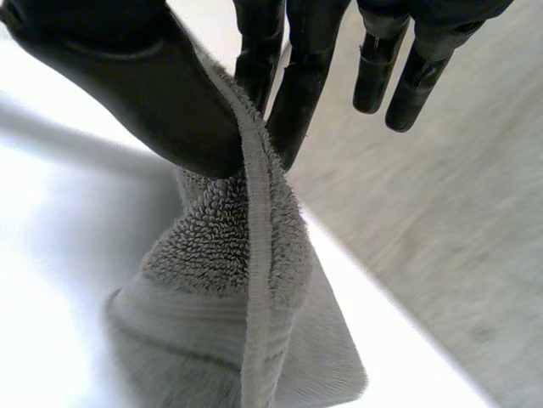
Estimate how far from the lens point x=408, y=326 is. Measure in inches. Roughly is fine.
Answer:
Around 22in.
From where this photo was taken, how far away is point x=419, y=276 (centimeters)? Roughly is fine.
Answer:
Around 61cm.
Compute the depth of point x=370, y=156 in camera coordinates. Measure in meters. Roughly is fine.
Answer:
Around 0.72m.
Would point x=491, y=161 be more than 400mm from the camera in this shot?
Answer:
Yes.
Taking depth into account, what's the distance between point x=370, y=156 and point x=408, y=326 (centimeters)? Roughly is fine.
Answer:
Around 34cm.
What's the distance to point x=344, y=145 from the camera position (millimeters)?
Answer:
Around 761mm.
